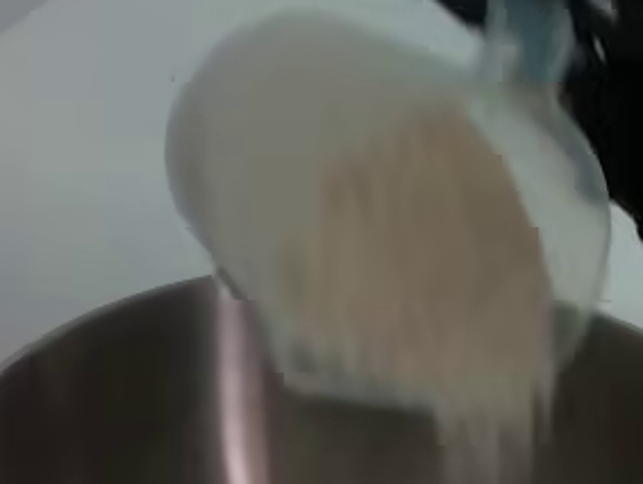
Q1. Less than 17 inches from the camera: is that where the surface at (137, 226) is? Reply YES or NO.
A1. NO

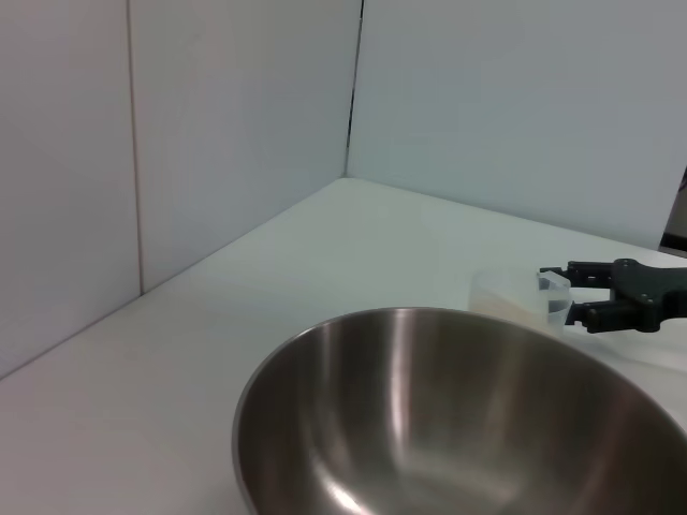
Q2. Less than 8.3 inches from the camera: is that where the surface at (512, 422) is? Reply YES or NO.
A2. NO

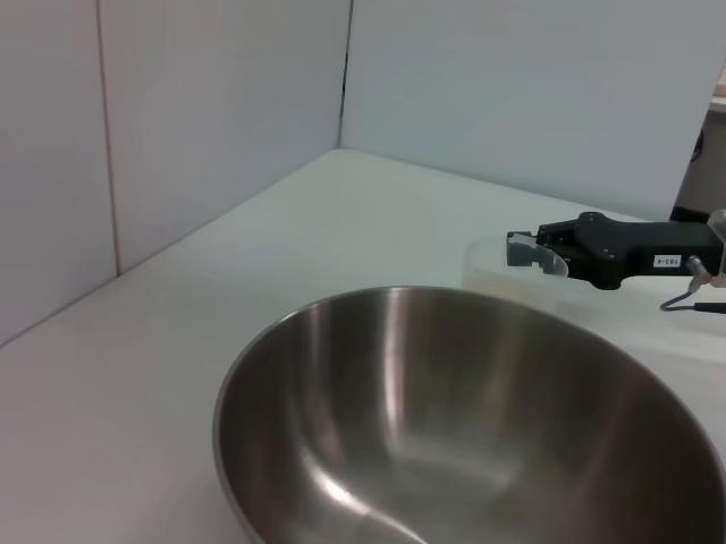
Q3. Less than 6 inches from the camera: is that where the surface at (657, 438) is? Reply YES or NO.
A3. NO

